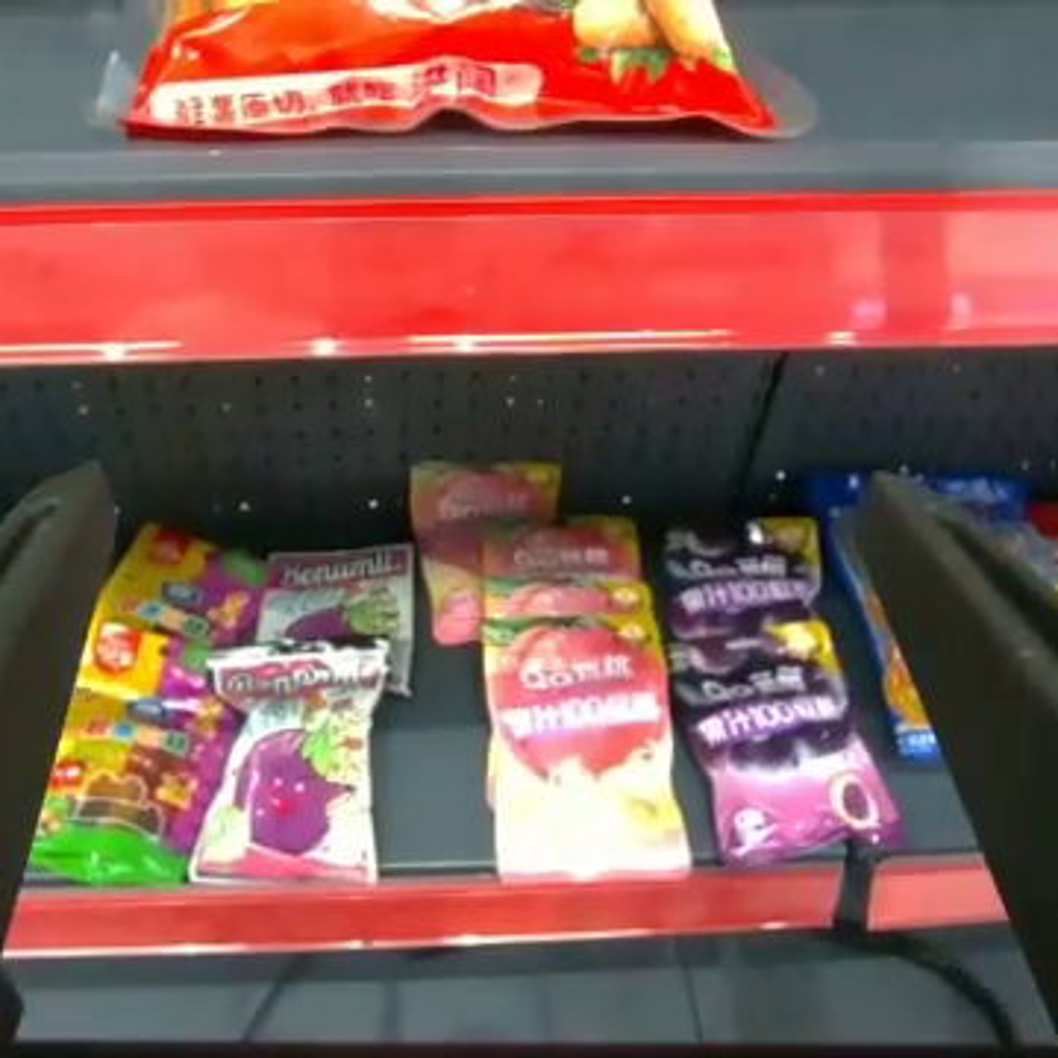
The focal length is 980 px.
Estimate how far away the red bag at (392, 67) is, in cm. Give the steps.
Actual size ≈ 16.1 cm
Edges: (145, 67), (736, 67)
Size in the image = 736 - 145 = 591 px
Distance = focal length × actual size / size in the image = 980 × 16.1 / 591 = 26.7 cm
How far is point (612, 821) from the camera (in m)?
0.562
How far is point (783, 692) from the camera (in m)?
0.617
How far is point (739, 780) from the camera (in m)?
0.575
